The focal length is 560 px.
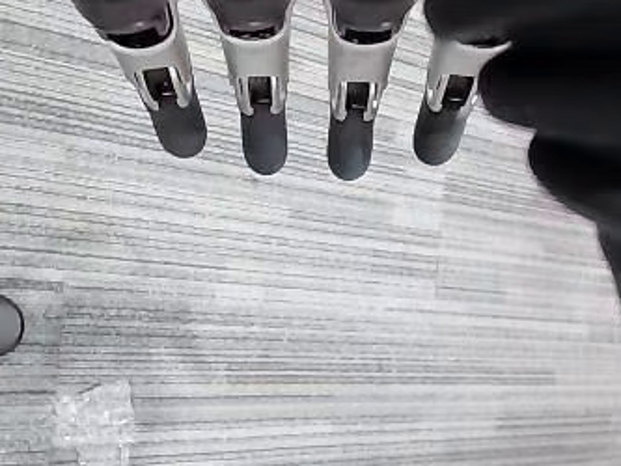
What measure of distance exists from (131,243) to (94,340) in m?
0.103

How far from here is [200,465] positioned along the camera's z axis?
1.920 ft

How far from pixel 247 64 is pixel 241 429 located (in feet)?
1.755

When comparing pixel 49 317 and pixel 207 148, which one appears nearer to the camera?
pixel 49 317

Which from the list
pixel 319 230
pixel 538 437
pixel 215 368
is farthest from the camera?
pixel 538 437

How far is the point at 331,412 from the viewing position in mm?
652

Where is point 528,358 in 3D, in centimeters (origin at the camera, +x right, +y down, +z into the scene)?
(30.9, 17.7, 77.4)

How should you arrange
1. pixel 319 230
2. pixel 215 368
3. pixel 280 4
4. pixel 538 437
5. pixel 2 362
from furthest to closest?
pixel 538 437
pixel 319 230
pixel 215 368
pixel 2 362
pixel 280 4

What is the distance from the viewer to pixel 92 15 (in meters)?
0.102

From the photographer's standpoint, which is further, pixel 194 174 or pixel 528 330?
pixel 528 330

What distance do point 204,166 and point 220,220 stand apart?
0.195ft

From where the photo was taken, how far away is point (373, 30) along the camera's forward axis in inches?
5.06

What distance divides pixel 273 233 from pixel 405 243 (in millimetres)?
178

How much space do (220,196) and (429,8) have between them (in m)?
0.560

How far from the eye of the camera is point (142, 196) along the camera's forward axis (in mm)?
596

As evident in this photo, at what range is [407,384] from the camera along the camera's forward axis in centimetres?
69.7

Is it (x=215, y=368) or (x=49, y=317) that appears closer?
(x=49, y=317)

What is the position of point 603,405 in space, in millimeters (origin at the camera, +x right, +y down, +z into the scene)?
(446, 261, 824)

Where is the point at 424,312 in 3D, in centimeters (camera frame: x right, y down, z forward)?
(14.8, 10.2, 71.8)

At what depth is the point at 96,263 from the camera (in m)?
0.570

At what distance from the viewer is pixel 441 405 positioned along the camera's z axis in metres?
0.712

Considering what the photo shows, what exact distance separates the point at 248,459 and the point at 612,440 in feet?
1.894

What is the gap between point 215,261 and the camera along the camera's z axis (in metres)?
0.619
